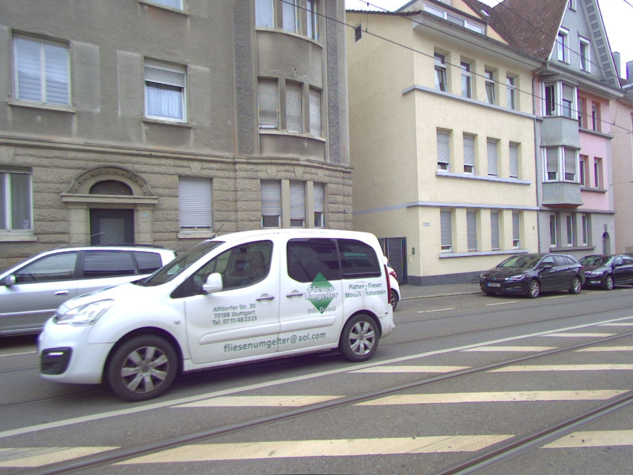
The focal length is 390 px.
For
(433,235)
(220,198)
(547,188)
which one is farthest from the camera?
(547,188)

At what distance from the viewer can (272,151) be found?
41.8ft

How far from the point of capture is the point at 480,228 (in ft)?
59.0

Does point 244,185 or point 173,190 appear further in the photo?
point 244,185

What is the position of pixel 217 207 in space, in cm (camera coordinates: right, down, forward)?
(-307, -90, 1208)

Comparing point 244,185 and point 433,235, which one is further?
point 433,235

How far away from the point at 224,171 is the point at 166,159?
173cm

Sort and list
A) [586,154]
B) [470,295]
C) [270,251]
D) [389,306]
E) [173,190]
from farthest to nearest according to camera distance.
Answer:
[586,154], [470,295], [173,190], [389,306], [270,251]

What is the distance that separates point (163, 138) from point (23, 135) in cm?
329

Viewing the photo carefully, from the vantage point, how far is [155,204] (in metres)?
11.2

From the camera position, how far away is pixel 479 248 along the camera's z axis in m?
18.0

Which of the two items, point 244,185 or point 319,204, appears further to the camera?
point 319,204

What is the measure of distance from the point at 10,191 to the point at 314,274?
938 centimetres

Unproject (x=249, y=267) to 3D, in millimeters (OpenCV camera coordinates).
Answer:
(-800, 342, 4592)

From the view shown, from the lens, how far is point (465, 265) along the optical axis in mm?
17379

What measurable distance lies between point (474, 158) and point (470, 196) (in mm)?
1813

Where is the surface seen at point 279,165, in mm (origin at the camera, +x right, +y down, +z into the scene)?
(-1201, -2256, 12694)

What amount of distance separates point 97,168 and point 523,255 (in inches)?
741

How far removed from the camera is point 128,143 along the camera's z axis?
1075cm

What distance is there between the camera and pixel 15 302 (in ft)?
19.8

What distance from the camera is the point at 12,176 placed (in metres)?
9.94

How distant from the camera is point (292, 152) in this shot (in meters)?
13.0

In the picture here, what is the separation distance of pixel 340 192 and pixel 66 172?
8.61 metres
